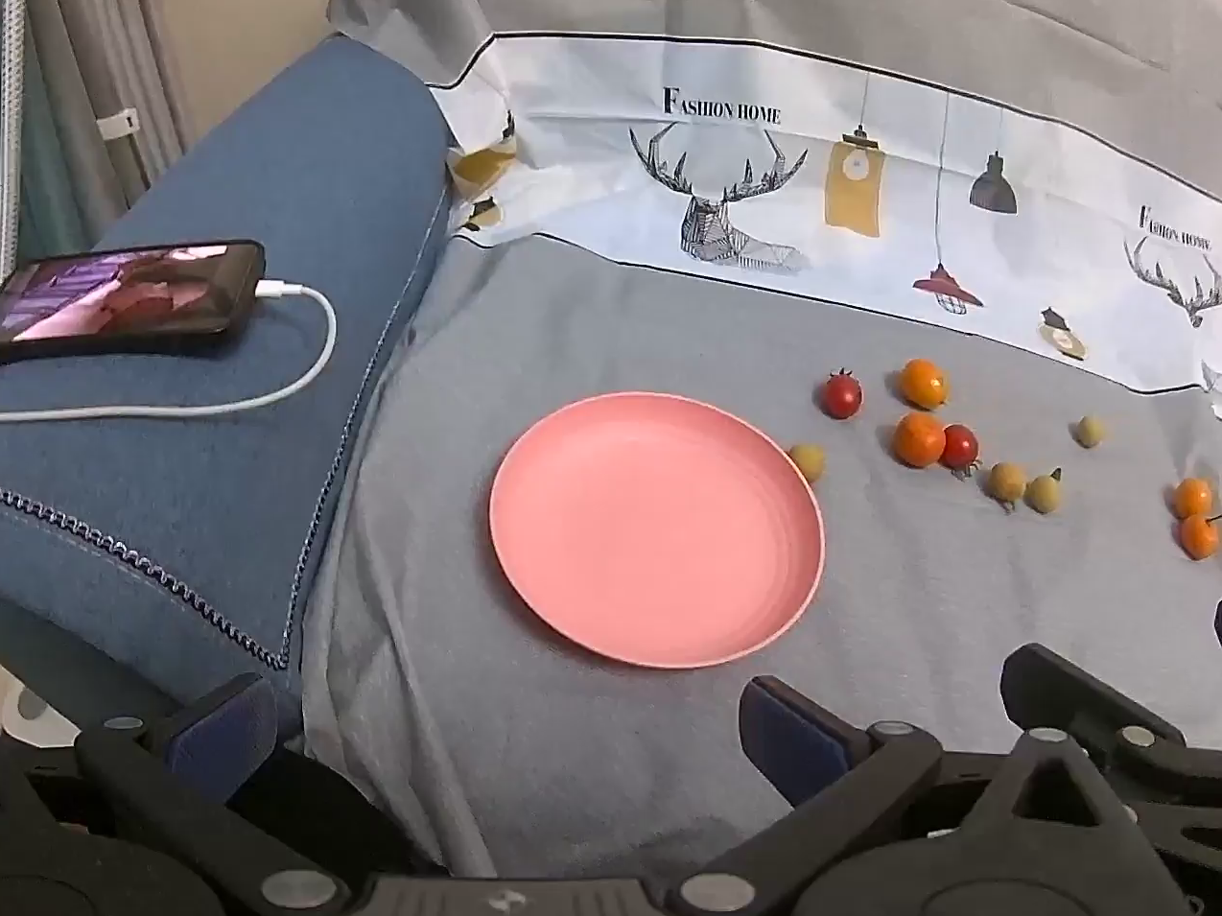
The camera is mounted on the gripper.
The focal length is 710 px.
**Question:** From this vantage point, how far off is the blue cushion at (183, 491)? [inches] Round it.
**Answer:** Roughly 11 in

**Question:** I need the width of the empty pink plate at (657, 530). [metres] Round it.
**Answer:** Roughly 0.20 m

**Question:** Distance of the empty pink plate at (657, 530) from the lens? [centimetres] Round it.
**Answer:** Roughly 42 cm

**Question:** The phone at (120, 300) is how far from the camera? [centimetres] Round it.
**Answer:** Roughly 31 cm

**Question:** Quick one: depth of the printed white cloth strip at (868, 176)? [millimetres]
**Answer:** Roughly 622 mm

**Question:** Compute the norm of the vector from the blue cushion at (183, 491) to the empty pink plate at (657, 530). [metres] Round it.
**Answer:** Roughly 0.27 m

